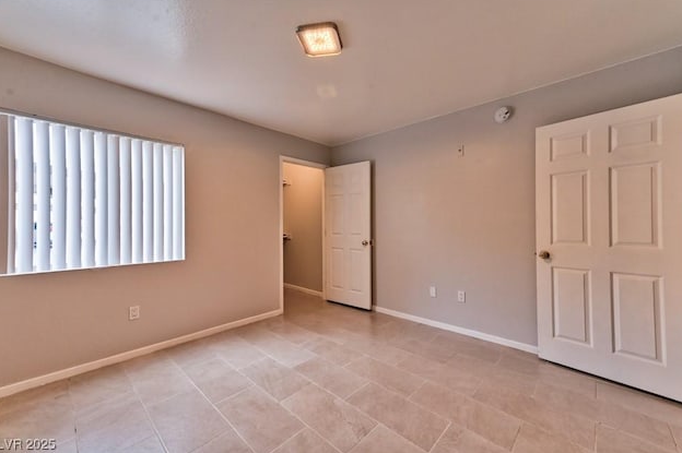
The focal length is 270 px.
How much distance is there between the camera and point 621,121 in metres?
1.95

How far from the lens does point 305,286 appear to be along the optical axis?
479 cm

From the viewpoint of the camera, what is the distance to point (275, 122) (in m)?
3.26

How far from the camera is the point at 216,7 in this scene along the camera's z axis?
1525 millimetres

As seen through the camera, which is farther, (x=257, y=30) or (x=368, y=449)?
(x=257, y=30)

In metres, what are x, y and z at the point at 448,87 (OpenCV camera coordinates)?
(0.98, -1.26, 2.44)

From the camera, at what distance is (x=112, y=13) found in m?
1.56

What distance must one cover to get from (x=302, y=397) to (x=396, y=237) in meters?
2.18

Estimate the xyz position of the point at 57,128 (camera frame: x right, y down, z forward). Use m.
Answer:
(-2.15, -0.75, 2.07)

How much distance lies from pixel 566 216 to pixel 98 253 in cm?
386

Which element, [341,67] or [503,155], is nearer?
[341,67]

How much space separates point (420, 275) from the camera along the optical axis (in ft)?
10.7

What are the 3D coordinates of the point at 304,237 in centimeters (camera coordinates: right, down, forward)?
(-65, 19, 481)

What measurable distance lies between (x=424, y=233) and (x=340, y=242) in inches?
51.4

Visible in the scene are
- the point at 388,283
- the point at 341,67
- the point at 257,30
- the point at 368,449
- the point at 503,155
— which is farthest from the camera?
the point at 388,283

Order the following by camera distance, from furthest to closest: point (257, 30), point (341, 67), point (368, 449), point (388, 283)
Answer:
point (388, 283), point (341, 67), point (257, 30), point (368, 449)

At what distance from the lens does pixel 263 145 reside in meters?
3.40

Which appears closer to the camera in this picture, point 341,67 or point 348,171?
point 341,67

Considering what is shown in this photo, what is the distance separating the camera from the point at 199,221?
2853 mm

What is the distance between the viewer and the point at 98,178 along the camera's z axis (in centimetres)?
225

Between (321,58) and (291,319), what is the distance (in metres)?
2.83

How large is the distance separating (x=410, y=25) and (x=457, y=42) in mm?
384

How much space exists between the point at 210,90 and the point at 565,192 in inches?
125
